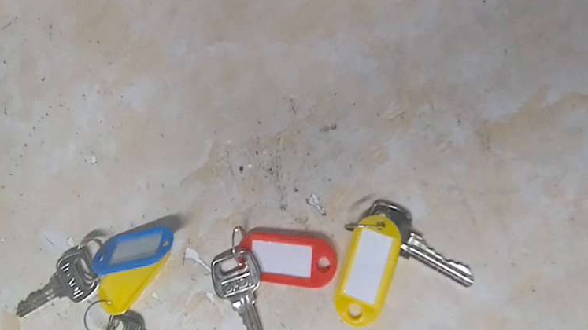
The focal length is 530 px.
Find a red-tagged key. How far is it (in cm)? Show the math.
Position in the image: (297, 257)
Endpoints: (252, 254), (337, 263)
Size in pixels = √((337 − 252)² + (263 − 254)²) = 85 px
True size ≈ 4.0 cm
Distance from the camera = focal length × true size ÷ size in pixels = 530 × 4.0 ÷ 85 = 24.9 cm
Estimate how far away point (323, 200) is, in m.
0.254
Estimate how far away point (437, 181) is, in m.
0.242
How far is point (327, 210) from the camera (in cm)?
25.3
